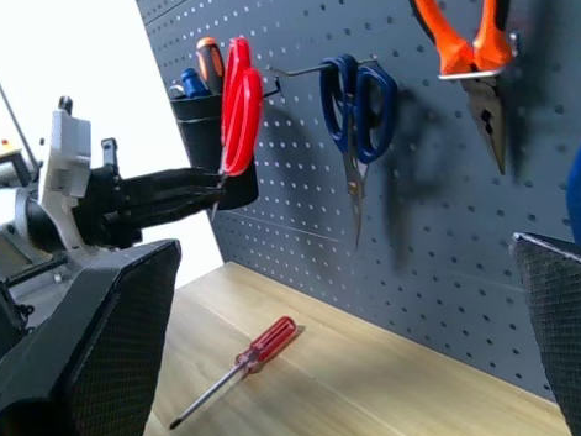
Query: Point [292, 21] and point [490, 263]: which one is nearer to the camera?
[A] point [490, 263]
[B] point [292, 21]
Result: [A]
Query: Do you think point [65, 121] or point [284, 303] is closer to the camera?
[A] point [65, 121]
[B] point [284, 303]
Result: [A]
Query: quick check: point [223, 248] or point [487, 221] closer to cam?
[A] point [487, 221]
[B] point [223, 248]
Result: [A]
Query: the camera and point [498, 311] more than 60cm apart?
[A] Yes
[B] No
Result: [B]
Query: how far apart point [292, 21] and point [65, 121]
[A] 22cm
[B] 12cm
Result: [A]
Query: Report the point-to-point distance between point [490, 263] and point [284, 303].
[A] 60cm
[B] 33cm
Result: [B]
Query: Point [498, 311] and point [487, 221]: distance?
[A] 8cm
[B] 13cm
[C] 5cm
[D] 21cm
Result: [A]
